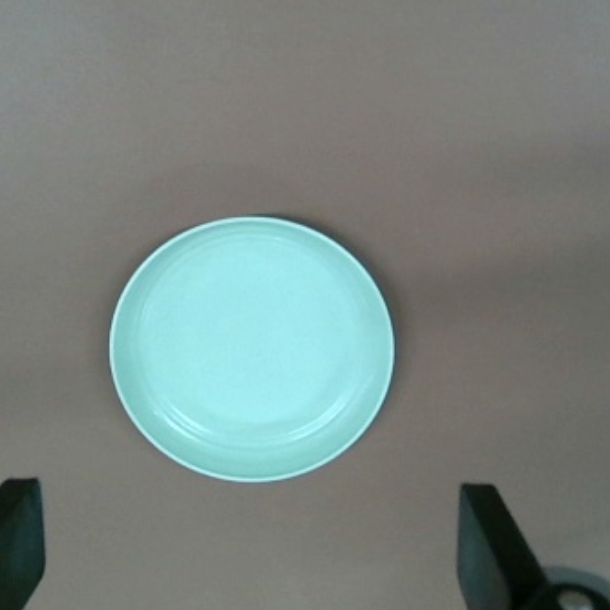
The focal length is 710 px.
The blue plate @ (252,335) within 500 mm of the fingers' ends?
Yes

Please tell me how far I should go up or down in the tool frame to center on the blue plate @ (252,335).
Down 48 mm

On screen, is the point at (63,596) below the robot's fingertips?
Yes

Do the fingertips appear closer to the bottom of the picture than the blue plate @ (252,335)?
Yes

